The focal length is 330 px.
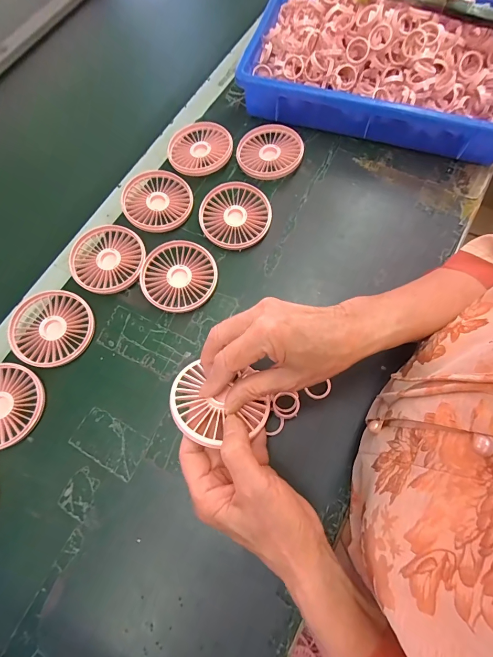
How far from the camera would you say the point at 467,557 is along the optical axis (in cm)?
16.4

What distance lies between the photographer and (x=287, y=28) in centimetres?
44.4

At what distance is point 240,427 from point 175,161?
1.209 feet

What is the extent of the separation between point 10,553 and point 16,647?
0.238 ft

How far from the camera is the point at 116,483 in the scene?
32.9 centimetres

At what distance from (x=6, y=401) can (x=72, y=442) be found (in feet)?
0.278

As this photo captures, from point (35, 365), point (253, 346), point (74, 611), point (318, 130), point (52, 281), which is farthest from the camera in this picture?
point (318, 130)

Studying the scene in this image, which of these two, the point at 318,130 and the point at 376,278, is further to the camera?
the point at 318,130

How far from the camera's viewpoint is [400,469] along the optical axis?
22.5 centimetres

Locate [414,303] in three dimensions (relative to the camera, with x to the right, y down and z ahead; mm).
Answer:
(139, -21, 277)

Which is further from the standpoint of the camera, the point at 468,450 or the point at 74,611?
the point at 74,611

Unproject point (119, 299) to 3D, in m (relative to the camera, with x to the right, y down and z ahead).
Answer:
(-0.151, -0.034, 0.396)

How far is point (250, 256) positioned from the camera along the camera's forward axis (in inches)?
16.06

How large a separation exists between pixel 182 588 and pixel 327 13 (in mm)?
670

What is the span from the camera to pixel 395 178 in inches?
17.31

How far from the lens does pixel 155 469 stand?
332 millimetres

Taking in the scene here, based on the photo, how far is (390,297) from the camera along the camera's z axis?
280 millimetres

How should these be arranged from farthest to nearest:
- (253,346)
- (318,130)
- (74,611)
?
1. (318,130)
2. (74,611)
3. (253,346)

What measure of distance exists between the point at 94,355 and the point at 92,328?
1.23 inches

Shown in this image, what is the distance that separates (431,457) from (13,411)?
15.11 inches

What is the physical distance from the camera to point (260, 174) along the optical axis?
42.8 centimetres

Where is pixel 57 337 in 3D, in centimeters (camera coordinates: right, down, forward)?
(-21.0, 1.0, 37.1)

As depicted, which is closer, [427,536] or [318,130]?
[427,536]
